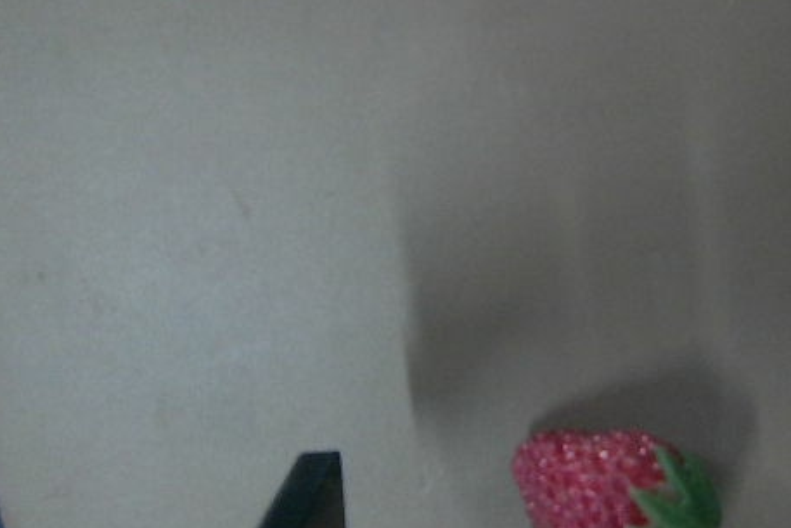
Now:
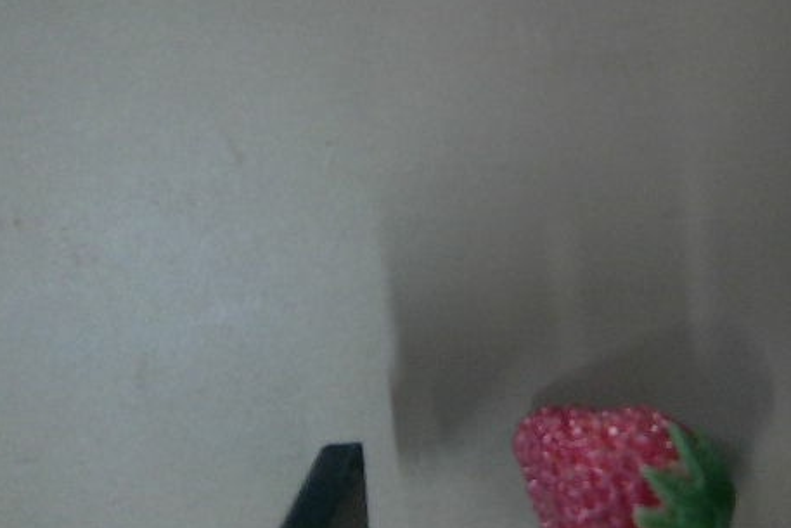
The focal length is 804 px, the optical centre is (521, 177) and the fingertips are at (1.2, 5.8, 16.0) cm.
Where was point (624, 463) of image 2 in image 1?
[614, 485]
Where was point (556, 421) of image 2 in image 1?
[551, 446]
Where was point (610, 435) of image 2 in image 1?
[601, 459]
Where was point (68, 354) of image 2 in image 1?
[92, 396]
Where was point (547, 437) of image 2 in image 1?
[543, 461]
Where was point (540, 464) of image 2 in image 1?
[537, 488]
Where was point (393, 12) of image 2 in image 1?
[384, 73]
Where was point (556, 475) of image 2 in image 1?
[551, 497]
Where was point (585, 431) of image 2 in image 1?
[578, 456]
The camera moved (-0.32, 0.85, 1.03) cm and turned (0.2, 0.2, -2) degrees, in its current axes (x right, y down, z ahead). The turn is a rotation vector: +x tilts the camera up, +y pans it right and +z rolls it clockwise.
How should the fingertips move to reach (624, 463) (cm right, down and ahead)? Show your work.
Match in image 1: (614, 485)
Lens distortion: small
Corrected for the turn = (614, 485) rotated by (-0.2, -0.2, 2) degrees = (600, 491)
Disparity in y = 491 - 463 = 28 px
Pixels from centre = 491 - 177 = 314 px
Depth = (focal length * move down - pixels from centre * move ahead) / disparity = (804 * 0.85 - 314 * 1.03) / 28 = (683.4 - 323.42) / 28 = 359.98 / 28 = 12.9 cm
Right of the camera = (x - centre x) * depth / focal length = (624 - 521) * 12.9 / 804 = 1.7 cm
Down from the camera = (y - centre y) * depth / focal length = (463 - 177) * 12.9 / 804 = 4.6 cm
From the fingertips = (right, down, depth) - fingertips = (1.7, 4.6, 12.9) - (1.2, 5.8, 16.0) = (0.5, -1.2, -3.1) cm
If I closed now, would that point be between the fingertips? maybe
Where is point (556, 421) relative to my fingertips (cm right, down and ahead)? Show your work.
Match in image 1: (551, 446)
Lens distortion: small
Corrected for the turn = (551, 446) rotated by (-0.2, -0.2, 2) degrees = (539, 450)
Disparity in y = 450 - 421 = 29 px
Pixels from centre = 450 - 177 = 273 px
Depth = (focal length * move down - pixels from centre * move ahead) / disparity = (804 * 0.85 - 273 * 1.03) / 29 = (683.4 - 281.19) / 29 = 402.21 / 29 = 13.9 cm
Right of the camera = (x - centre x) * depth / focal length = (556 - 521) * 13.9 / 804 = 0.6 cm
Down from the camera = (y - centre y) * depth / focal length = (421 - 177) * 13.9 / 804 = 4.2 cm
From the fingertips = (right, down, depth) - fingertips = (0.6, 4.2, 13.9) - (1.2, 5.8, 16.0) = (-0.6, -1.6, -2.1) cm
If I closed now, would that point be between the fingertips? maybe
